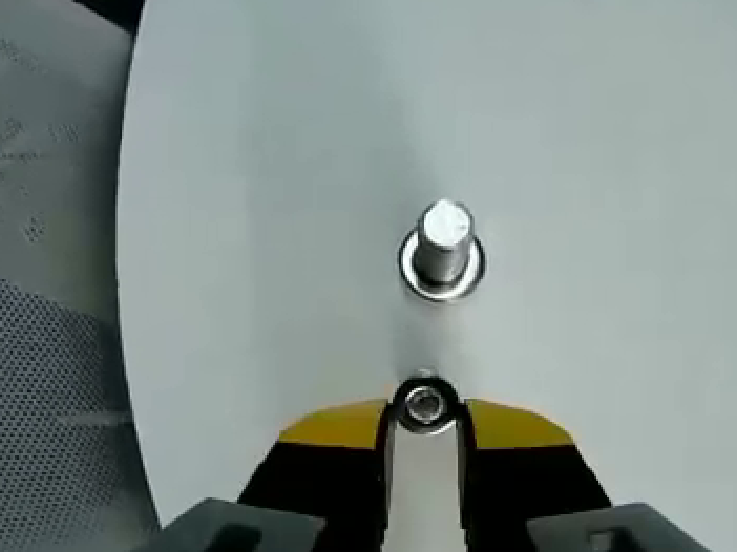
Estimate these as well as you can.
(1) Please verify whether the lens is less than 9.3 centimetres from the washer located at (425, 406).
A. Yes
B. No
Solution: B
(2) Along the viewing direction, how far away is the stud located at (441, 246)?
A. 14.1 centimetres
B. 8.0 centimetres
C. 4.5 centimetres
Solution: A
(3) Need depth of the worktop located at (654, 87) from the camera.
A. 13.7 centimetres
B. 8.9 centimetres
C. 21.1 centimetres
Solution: C
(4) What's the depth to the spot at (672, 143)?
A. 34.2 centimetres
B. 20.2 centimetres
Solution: B
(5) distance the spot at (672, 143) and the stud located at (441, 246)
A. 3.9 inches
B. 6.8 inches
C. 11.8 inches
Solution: B
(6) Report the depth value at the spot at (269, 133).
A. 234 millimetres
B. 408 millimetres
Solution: A
